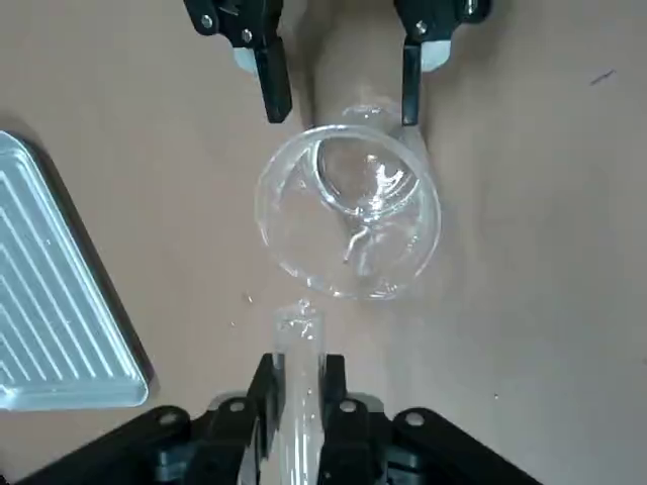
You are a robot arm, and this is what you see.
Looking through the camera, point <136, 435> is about 10 centimeters away.
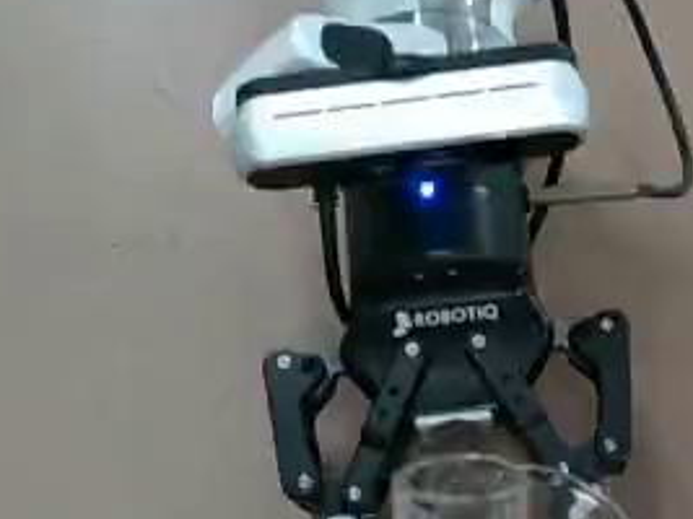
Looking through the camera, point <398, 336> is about 38 centimeters away.
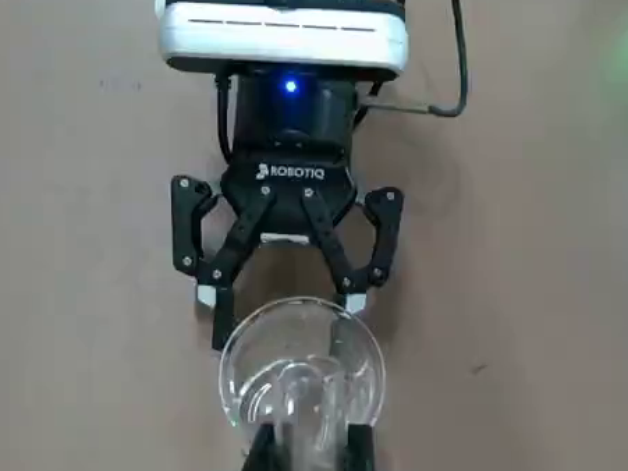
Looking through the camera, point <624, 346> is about 37 centimeters away.
